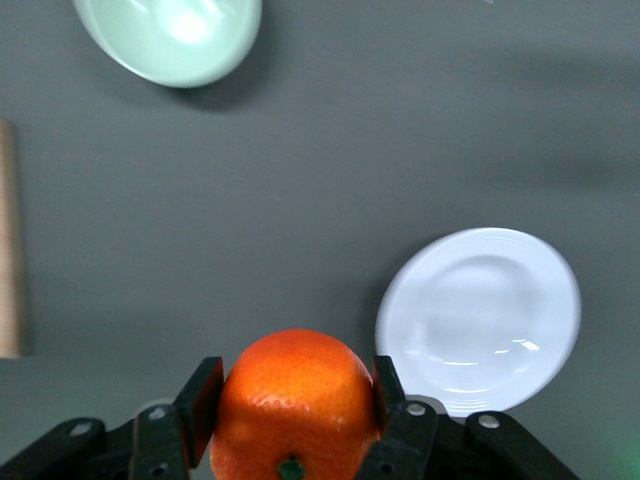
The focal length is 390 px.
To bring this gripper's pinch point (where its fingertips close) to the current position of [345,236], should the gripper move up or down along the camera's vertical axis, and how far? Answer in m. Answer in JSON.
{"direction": "up", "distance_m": 0.071}

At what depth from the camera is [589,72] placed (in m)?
0.40

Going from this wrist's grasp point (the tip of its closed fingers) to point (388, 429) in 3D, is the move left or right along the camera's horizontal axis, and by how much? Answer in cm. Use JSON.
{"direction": "right", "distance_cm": 2.8}

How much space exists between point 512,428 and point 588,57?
444 mm

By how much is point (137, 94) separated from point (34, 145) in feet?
0.36

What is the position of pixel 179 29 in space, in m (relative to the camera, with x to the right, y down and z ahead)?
(-0.133, -0.199, 0.355)

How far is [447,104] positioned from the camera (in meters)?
0.40

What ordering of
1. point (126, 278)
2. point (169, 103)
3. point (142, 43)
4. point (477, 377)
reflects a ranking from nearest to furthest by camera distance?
point (142, 43), point (169, 103), point (126, 278), point (477, 377)

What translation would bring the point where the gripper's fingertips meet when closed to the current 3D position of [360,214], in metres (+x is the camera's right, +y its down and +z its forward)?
(0.050, -0.094, 0.250)

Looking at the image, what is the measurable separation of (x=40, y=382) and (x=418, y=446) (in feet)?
1.58

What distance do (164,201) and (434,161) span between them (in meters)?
0.28

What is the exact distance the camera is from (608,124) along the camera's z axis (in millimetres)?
416

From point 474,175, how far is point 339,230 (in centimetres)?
15.7

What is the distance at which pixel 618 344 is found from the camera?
482 millimetres

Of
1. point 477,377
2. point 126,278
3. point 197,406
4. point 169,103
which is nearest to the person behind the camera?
point 197,406

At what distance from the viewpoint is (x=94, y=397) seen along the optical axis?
434mm

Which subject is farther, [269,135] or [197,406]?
[269,135]

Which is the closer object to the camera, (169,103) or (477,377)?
(169,103)

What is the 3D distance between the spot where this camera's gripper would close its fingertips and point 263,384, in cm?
2.2

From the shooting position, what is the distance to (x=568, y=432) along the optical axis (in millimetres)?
507

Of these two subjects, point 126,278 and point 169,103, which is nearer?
point 169,103

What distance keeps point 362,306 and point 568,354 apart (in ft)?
0.89

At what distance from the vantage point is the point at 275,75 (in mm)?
374

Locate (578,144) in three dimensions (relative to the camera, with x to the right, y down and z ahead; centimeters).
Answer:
(27.8, -10.9, 41.8)

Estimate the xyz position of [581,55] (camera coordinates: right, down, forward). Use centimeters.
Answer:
(26.7, -19.6, 39.8)

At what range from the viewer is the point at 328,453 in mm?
139

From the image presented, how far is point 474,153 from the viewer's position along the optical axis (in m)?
0.41
